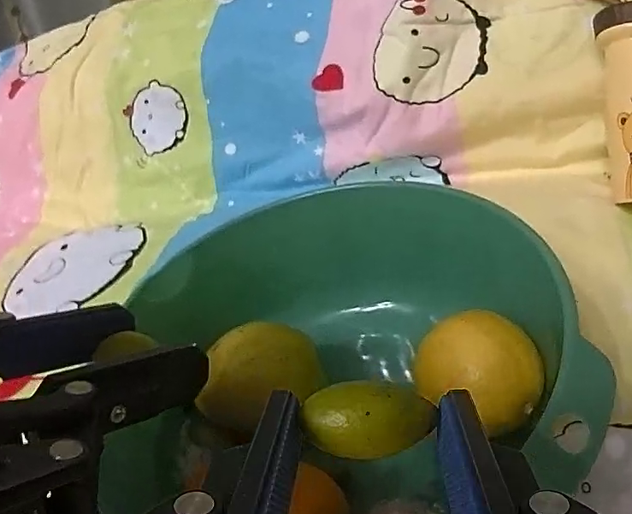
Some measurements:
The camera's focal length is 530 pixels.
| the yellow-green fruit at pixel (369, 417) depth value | 11 cm |
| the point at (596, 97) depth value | 35 cm |
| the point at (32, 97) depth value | 56 cm |
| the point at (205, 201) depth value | 52 cm |
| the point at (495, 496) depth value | 8 cm |
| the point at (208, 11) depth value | 47 cm |
